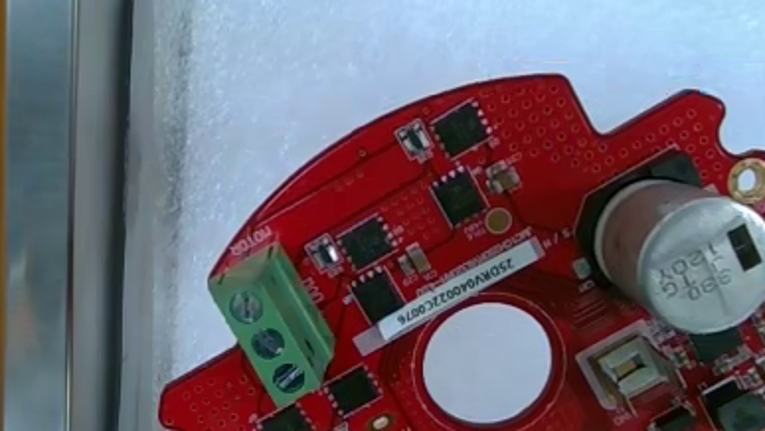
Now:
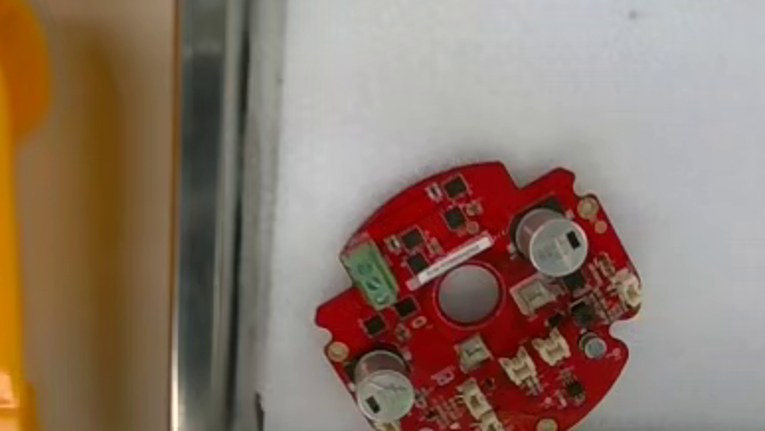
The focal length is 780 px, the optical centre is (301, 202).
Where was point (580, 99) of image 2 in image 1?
[610, 103]
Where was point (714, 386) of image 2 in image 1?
out of view
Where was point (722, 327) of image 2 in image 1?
out of view
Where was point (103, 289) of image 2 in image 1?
out of view
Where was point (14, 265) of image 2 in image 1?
out of view
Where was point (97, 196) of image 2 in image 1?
out of view
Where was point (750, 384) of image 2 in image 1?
out of view
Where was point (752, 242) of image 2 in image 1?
out of view
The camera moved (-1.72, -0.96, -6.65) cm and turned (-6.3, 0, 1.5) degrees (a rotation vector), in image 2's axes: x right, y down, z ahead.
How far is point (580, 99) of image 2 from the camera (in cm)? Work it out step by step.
Match in image 1: (610, 103)
Lens distortion: small
With the camera's turn undone = (610, 103) rotated by (6.3, 0, -1.5) degrees = (613, 6)
Shift in y = 6 - 99 = -93 px
Pixels from centre = 6 - 202 = -196 px
Depth = (focal length * move down - pixels from centre * move ahead) / shift = (780 * (-0.96) - (-196) * (-6.65)) / (-93) = (-748.8 - 1303.4) / (-93) = -2052.2 / (-93) = 22.1 cm
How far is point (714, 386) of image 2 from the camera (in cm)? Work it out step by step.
Match in image 1: out of view, so can't triangulate
Depth ~ 25.6 cm
